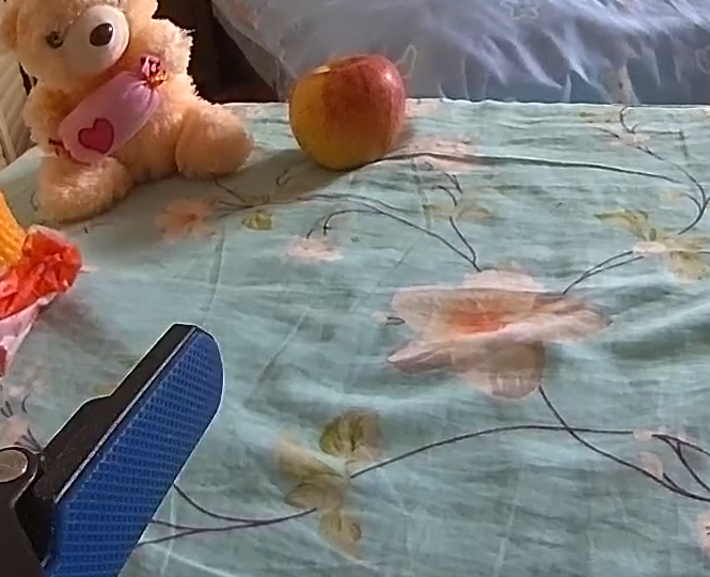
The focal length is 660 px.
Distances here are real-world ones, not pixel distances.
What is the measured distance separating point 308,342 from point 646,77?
535 millimetres

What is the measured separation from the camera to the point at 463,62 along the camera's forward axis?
0.621m

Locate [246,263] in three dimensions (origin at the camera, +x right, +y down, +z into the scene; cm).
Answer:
(-6.8, -1.4, 41.3)

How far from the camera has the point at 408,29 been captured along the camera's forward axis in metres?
0.668

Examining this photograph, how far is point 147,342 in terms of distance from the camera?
357mm

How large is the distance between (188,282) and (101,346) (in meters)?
0.072

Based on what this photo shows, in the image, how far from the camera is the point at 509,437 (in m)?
0.267

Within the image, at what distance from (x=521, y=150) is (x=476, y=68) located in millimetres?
180

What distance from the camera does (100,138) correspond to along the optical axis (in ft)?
1.547

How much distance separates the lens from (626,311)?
312 millimetres

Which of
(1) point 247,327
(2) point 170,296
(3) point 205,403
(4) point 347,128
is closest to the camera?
(3) point 205,403

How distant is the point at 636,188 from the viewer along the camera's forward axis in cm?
40.5

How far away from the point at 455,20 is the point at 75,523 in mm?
667

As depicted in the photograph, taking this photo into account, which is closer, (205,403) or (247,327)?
(205,403)

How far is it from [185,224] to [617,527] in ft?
1.164

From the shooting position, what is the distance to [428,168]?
0.478m

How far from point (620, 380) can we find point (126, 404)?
23.7 cm

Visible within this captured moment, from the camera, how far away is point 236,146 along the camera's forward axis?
0.518 m

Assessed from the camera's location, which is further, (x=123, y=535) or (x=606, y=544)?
(x=606, y=544)

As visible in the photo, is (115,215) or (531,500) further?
(115,215)

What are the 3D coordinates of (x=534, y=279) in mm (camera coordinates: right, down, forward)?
(97, -4, 351)

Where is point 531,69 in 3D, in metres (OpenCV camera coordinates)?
(0.176, -0.218, 0.621)

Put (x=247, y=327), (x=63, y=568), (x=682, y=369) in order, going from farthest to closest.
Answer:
(x=247, y=327), (x=682, y=369), (x=63, y=568)
